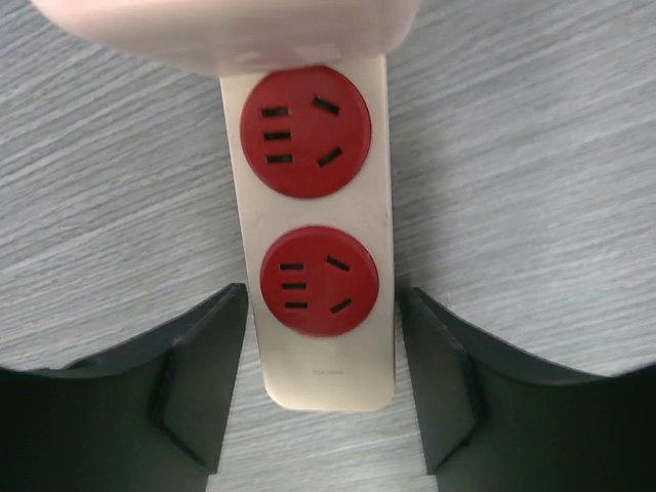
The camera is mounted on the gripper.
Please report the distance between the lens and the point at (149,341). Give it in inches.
It's roughly 3 in from the lens.
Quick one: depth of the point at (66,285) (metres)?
Its depth is about 0.17 m.
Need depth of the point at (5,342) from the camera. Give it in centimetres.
Approximately 19 cm.
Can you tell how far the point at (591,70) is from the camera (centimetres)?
It's about 12 cm away.
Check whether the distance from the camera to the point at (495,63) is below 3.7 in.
no
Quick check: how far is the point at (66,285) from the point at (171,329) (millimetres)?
Roughly 107 mm in a straight line.
